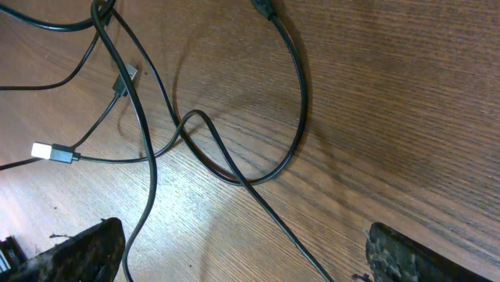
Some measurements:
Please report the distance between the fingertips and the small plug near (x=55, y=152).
20.8 centimeters
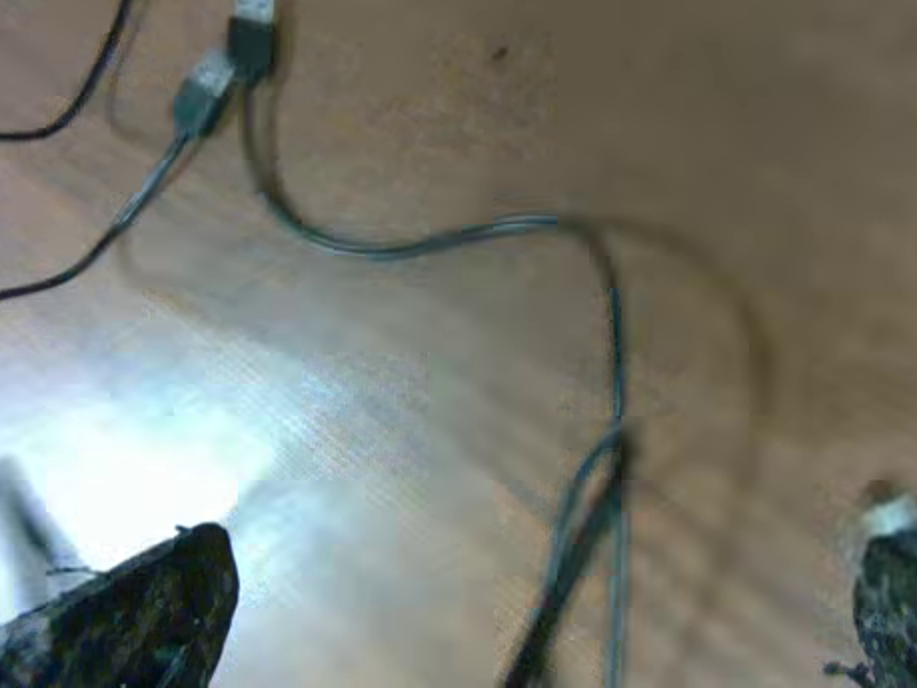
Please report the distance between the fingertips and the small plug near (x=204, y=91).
21.5 centimeters
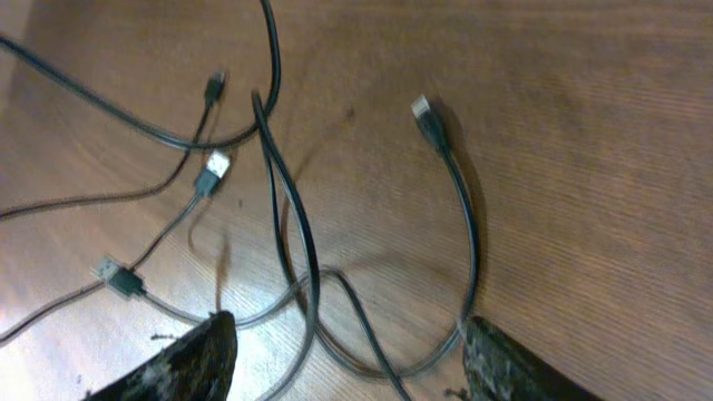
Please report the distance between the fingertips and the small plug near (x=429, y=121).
10.9 centimeters
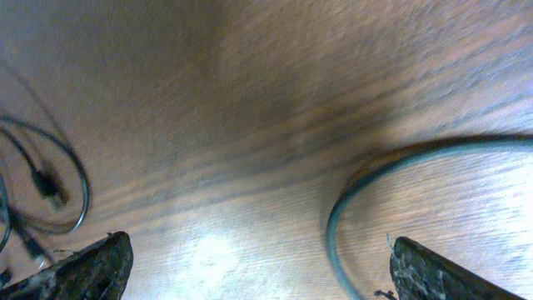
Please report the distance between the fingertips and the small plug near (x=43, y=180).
20.8 centimeters
